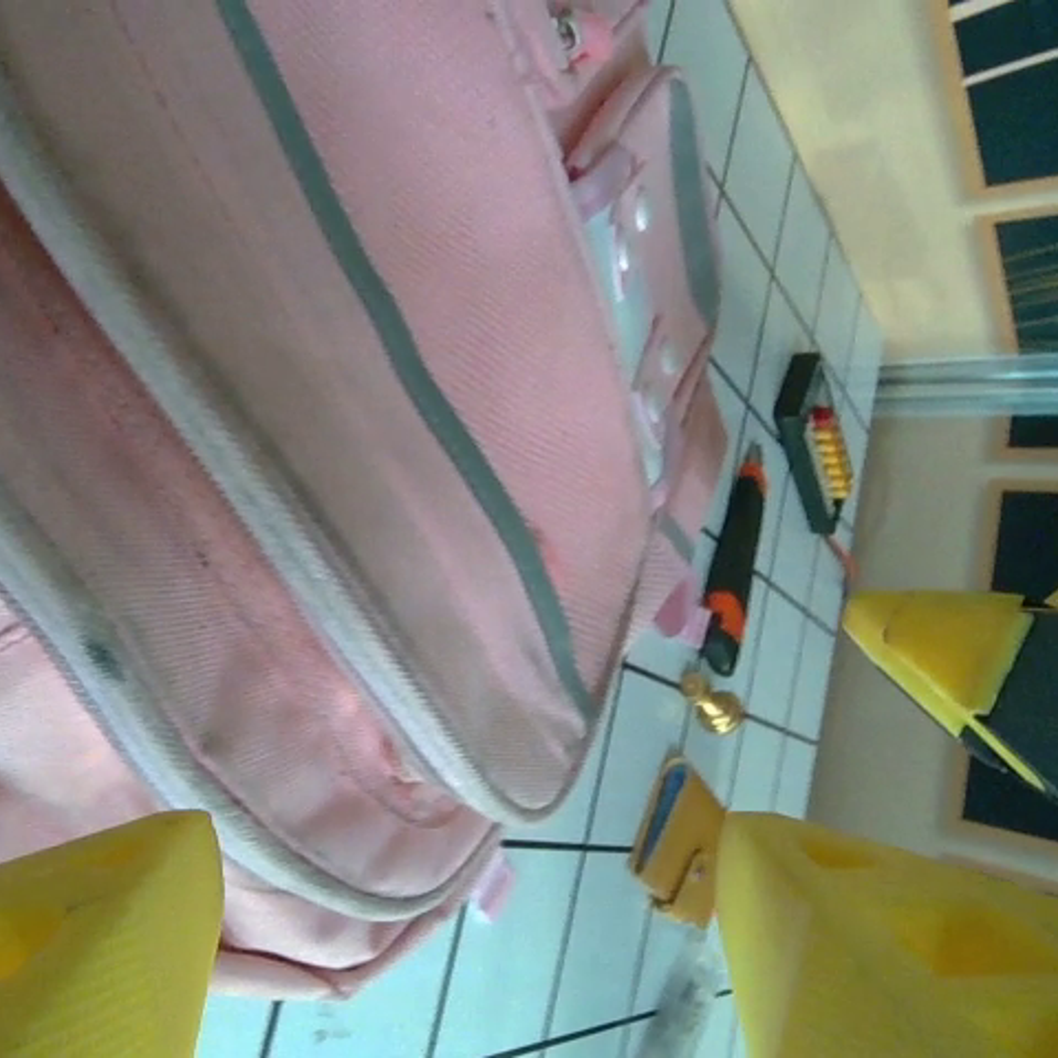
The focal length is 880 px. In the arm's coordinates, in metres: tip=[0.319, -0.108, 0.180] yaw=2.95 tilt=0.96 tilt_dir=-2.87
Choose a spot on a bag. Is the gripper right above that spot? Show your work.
Bag: at (73, 594)
Going straight down, the gripper lands at: (172, 750)
Gap right in the picture ≈ -0.013 m
Gap up in the picture ≈ 0.025 m
Picture right, in the arm's axes = (cos(yaw), sin(yaw)) = (cos(2.95), sin(2.95)) = (-0.982, 0.190)
Picture up, in the arm's axes = (-sin(yaw), cos(yaw)) = (-0.190, -0.982)
Move = gap right * picture right + gap up * picture up = -0.013 * (-0.982, 0.190) + 0.025 * (-0.190, -0.982) = (0.008, -0.027) m
Goal = tip + move = (0.319, -0.108) + (0.008, -0.027) = (0.327, -0.135) m
Length of the move = sqrt(0.008^2 + (-0.027)^2) = 0.028 m
Lined up (within 0.02 m)? 0.028 >= 0.02, so no
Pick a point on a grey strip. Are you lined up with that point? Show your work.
Grey strip: at (697, 241)
Going straight down, the gripper lands at: (172, 750)
Gap right in the picture ≈ 0.286 m
Gap up in the picture ≈ 0.135 m
Picture right, in the arm's axes = (cos(yaw), sin(yaw)) = (cos(2.95), sin(2.95)) = (-0.982, 0.190)
Picture up, in the arm's axes = (-sin(yaw), cos(yaw)) = (-0.190, -0.982)
Move = gap right * picture right + gap up * picture up = 0.286 * (-0.982, 0.190) + 0.135 * (-0.190, -0.982) = (-0.307, -0.078) m
Goal = tip + move = (0.319, -0.108) + (-0.307, -0.078) = (0.012, -0.186) m
Length of the move = sqrt((-0.307)^2 + (-0.078)^2) = 0.317 m
Lined up (within 0.02 m)? 0.317 >= 0.02, so no
